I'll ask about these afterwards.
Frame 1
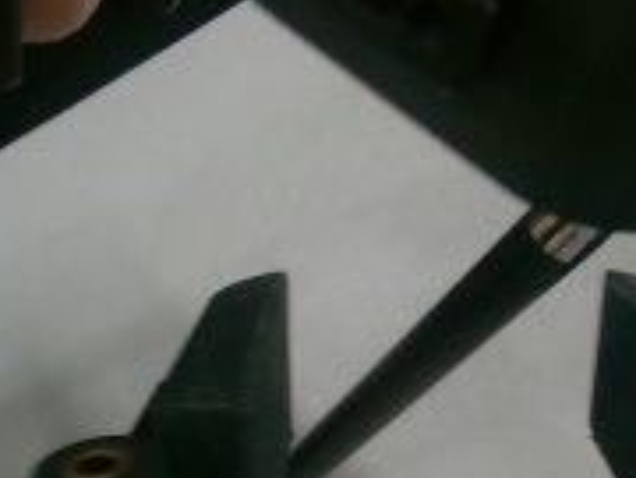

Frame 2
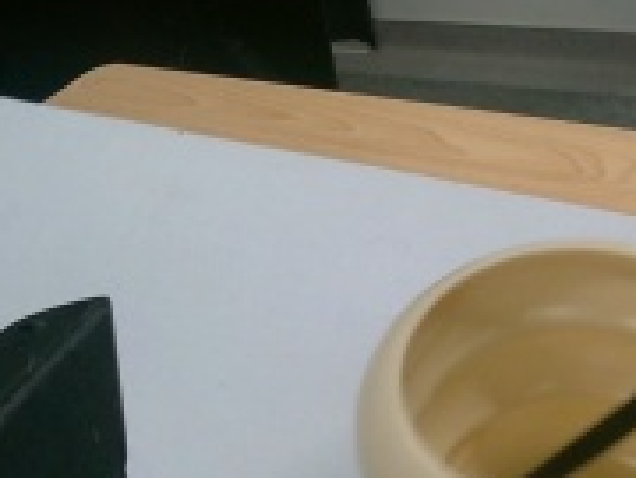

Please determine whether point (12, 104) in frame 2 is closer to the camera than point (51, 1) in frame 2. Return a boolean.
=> true
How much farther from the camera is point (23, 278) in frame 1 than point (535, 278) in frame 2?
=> 13.1cm
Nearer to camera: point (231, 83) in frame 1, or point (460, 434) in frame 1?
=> point (460, 434) in frame 1
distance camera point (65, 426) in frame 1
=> 25.4cm
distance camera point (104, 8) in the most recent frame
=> 139.2cm
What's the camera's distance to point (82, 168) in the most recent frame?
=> 50.8cm
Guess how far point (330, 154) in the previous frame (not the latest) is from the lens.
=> 31.3cm
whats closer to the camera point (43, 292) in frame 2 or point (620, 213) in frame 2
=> point (620, 213) in frame 2
